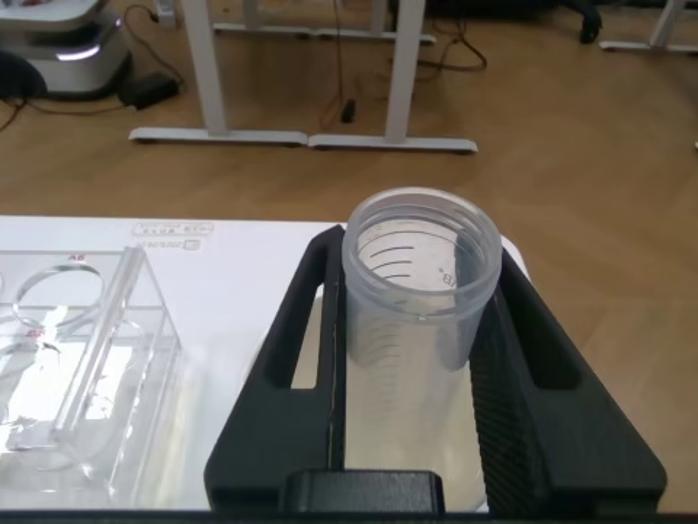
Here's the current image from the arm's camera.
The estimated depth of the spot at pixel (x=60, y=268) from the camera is 0.2 m.
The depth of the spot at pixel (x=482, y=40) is 2.4 m.
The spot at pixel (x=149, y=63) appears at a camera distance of 2.0 m.
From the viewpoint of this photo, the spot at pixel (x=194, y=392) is 0.2 m away.
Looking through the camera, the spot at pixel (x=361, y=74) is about 2.0 m away.
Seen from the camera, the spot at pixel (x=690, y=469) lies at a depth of 0.9 m.
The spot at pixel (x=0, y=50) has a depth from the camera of 1.6 m.
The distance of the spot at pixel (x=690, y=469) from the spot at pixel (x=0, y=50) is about 2.3 m.
